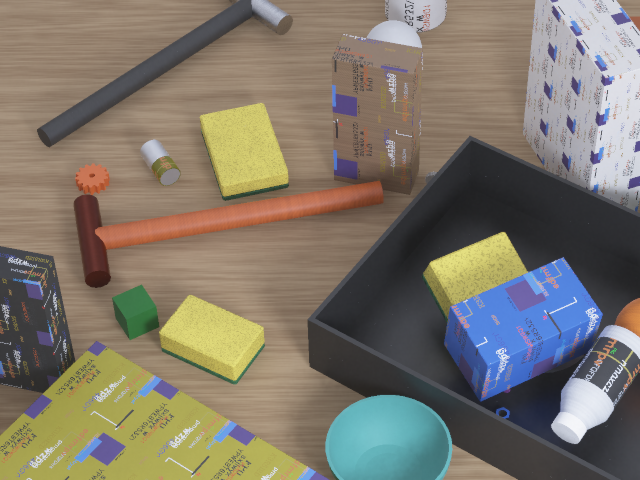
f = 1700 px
Quick one: depth of the sponge near (212, 339)? Use m.

1.68 meters

The sponge near (212, 339) from the bottle near (598, 383), distance? Use m.

0.38 meters

Compute the depth of the point at (462, 280) in camera coordinates. Use m.

1.67 meters

Do you think the bottle near (598, 383) or the point at (189, 32) is closer to the camera?

The bottle near (598, 383)

Find the distance between the box near (521, 328) and the camera. Use m.

1.59 meters

What depth does the camera see the point at (519, 29) at? Use m.

2.02 meters

What's the distance to the point at (548, 154) from the camera position? Use m.

1.85 meters

